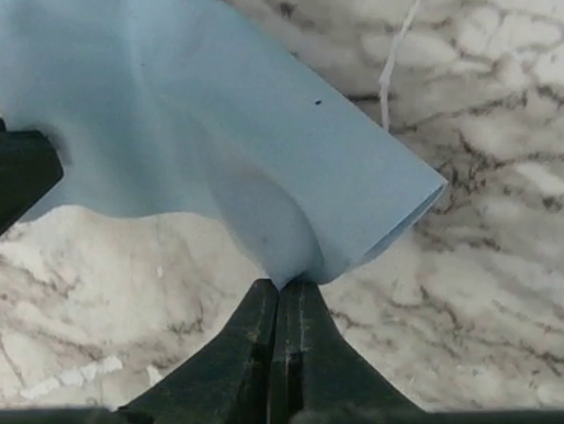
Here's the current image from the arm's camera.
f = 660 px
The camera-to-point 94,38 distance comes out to 15.5 cm.
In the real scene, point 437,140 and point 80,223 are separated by 13.0 cm, point to point.
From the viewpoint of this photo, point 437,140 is 17.0 cm away.
